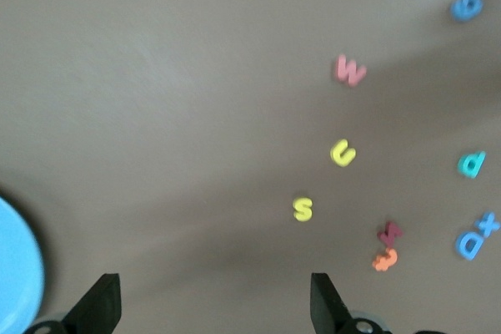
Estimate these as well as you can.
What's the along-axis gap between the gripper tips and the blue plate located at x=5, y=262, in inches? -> 5.5 inches
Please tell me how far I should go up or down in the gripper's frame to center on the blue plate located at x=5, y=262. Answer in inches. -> down 2.0 inches
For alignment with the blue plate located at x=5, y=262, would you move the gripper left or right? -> left
